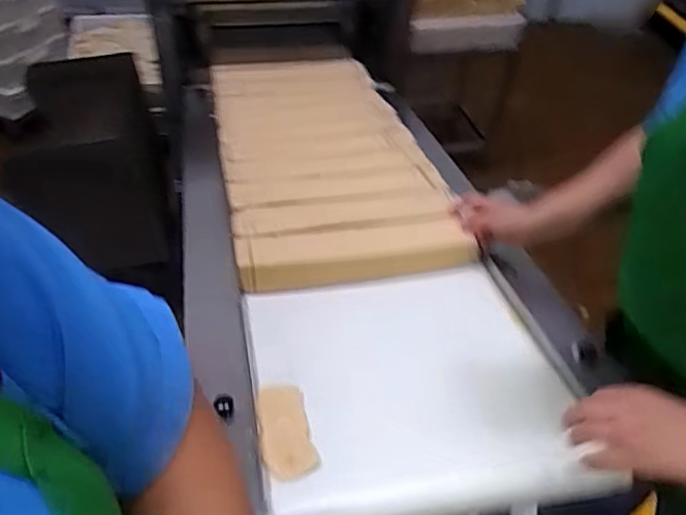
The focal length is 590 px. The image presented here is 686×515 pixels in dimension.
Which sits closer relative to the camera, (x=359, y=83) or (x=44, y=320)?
(x=44, y=320)

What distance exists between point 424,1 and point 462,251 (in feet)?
5.041

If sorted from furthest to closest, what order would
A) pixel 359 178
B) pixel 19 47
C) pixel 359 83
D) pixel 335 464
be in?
pixel 19 47 > pixel 359 83 > pixel 359 178 > pixel 335 464

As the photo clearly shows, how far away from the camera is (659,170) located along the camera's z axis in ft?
2.455

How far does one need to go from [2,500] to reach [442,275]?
0.755 m

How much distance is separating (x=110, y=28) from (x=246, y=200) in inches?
77.51

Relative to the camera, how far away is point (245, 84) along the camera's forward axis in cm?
143.7

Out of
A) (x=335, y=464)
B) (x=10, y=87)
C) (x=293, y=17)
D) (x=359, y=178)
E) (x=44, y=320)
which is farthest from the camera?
(x=10, y=87)

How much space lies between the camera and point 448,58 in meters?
2.450

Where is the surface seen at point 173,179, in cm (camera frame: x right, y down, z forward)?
(-51.7, -23.8, 177.7)

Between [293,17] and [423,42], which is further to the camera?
[423,42]

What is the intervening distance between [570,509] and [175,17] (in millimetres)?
1572

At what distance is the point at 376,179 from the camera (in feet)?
3.519

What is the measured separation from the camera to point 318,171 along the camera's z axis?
110.0 cm

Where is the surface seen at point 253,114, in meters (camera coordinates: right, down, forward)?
(-0.196, -0.313, 1.281)

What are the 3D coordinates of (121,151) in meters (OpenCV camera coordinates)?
(-0.663, -0.317, 1.744)

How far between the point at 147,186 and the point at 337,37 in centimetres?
71.6

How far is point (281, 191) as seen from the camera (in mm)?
1045

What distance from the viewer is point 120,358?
0.291 metres

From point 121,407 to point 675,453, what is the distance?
491 mm

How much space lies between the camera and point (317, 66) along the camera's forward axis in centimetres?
150.2

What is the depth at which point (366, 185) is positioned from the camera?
3.478ft
